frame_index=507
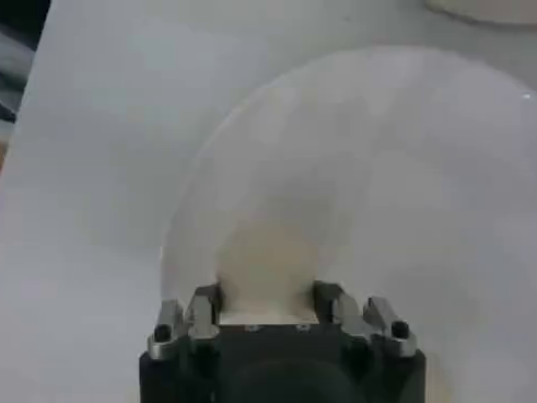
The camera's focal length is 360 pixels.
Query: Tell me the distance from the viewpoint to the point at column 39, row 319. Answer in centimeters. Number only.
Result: 24.8
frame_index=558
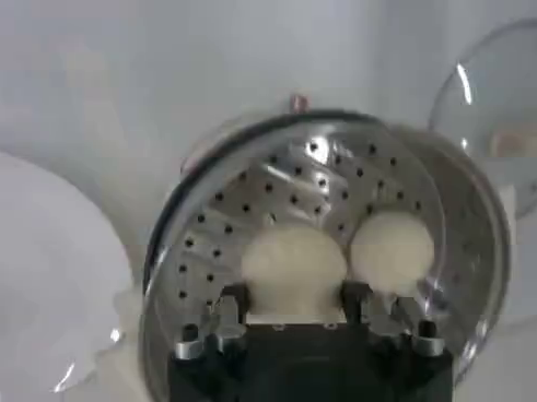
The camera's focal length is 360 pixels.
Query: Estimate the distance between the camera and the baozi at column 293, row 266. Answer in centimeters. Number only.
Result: 19.8
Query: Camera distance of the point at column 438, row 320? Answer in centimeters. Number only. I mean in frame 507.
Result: 25.2
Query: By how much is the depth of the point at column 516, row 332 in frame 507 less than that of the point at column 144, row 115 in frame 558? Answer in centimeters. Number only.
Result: 13.8
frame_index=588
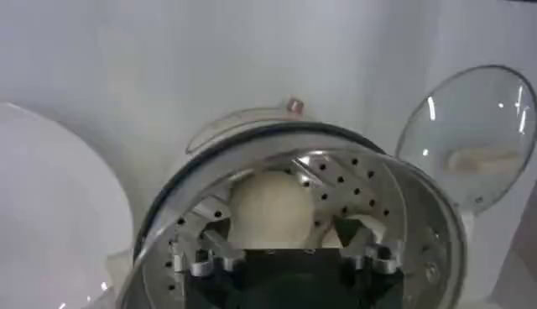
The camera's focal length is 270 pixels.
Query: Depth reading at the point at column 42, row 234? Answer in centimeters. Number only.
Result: 36.0
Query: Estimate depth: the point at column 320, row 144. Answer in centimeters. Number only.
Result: 18.4
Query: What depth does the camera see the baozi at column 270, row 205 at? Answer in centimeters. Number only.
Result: 21.7
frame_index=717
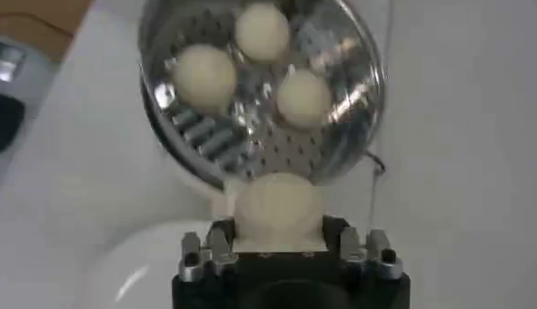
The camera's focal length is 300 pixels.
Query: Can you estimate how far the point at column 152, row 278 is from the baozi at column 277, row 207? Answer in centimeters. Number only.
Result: 32.4
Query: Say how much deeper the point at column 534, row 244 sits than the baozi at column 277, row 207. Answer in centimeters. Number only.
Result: 12.8
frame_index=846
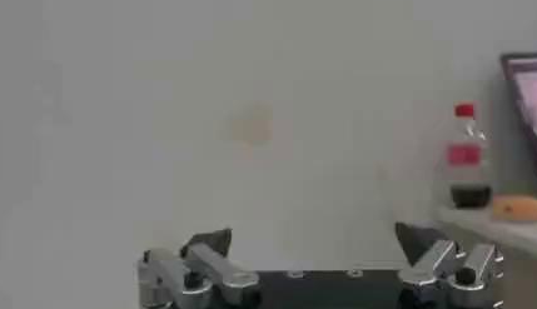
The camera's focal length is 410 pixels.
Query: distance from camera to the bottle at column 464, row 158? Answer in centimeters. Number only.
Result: 63.0
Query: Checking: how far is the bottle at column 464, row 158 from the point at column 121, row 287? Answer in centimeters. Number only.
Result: 56.3
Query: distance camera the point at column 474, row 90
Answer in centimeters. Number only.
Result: 70.5
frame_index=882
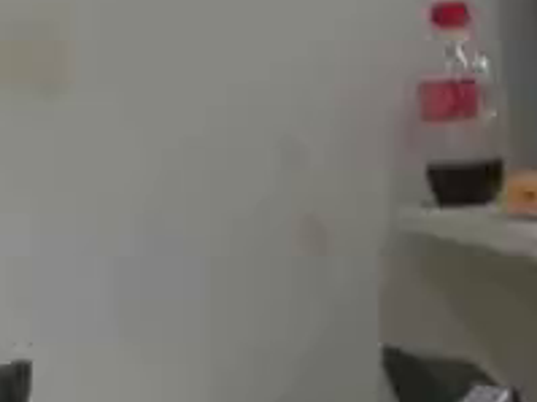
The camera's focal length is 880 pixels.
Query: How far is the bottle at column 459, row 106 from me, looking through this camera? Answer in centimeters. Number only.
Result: 73.6
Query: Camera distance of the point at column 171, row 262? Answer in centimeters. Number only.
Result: 73.2
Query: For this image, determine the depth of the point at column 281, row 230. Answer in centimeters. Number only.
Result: 76.7
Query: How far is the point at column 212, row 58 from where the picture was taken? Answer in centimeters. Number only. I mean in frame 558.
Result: 38.9
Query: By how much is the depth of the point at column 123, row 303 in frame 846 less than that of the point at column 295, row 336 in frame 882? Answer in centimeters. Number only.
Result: 14.8
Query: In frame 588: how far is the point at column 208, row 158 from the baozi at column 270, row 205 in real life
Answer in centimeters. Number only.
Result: 6.3
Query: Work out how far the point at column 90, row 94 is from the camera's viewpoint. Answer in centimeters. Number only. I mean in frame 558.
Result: 37.0
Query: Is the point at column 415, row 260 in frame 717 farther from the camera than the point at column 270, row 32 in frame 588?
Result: yes
